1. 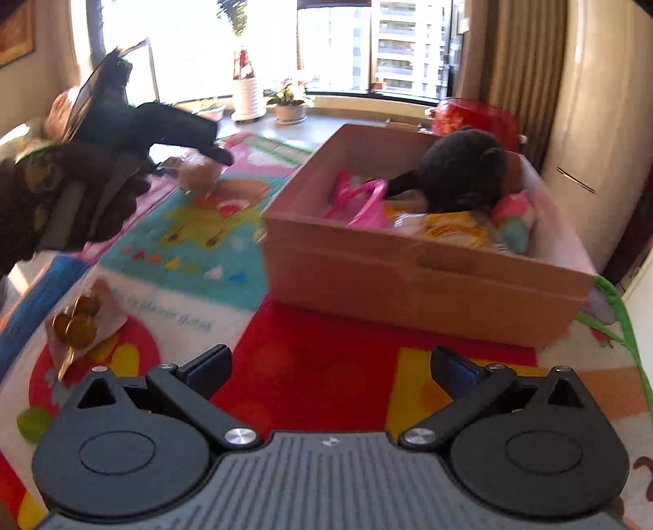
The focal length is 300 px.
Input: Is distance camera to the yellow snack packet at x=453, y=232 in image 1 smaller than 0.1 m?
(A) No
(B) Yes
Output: A
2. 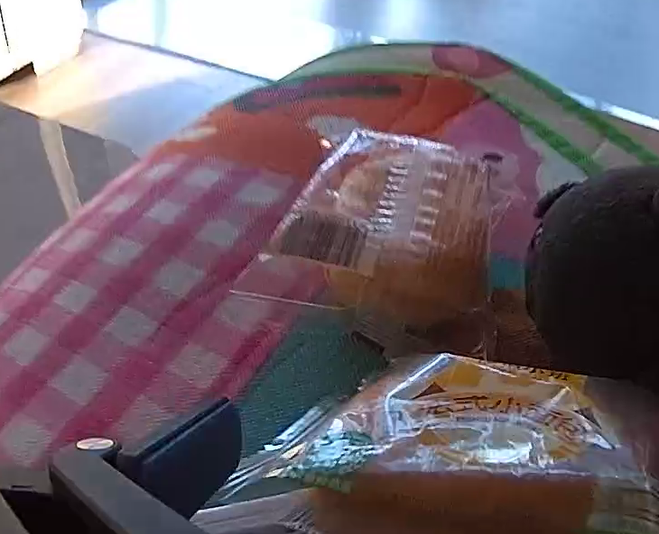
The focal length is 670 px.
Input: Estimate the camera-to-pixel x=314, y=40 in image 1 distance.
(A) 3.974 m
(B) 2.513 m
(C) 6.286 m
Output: B
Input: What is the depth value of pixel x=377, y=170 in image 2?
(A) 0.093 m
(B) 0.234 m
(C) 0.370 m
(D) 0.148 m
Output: B
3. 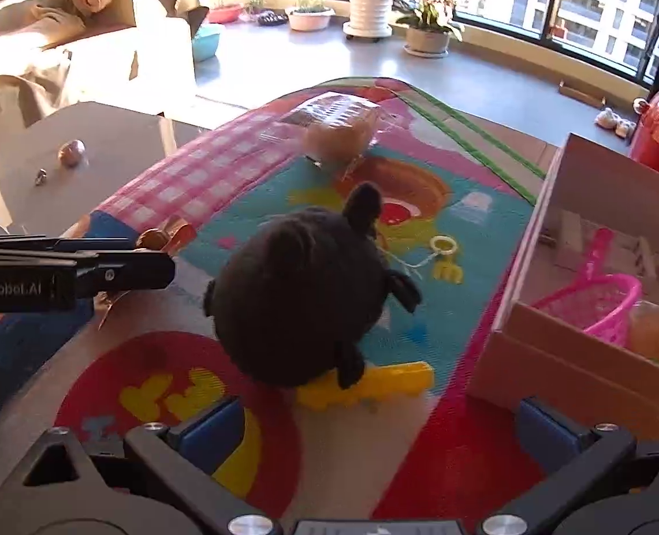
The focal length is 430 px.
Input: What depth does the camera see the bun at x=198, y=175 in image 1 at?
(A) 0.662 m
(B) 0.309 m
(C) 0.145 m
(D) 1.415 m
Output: B
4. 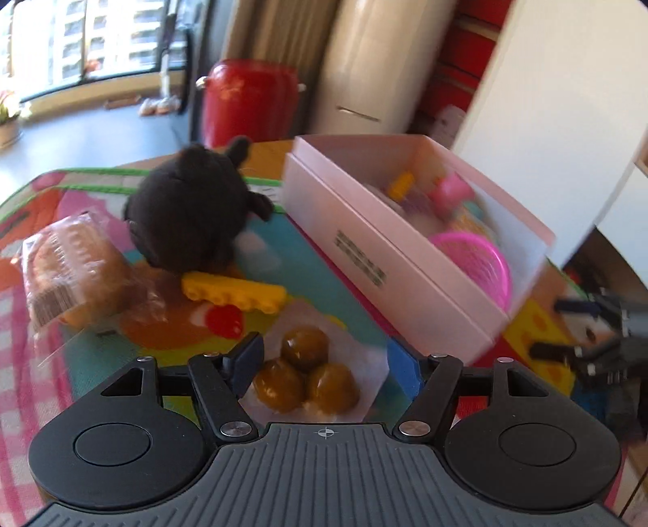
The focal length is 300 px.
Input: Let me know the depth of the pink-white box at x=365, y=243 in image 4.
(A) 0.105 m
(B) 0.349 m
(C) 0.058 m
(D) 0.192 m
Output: D
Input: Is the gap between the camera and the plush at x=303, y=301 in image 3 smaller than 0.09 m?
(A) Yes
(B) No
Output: B
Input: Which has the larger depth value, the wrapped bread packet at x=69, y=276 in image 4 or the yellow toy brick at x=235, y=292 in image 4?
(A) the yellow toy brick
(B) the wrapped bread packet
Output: A
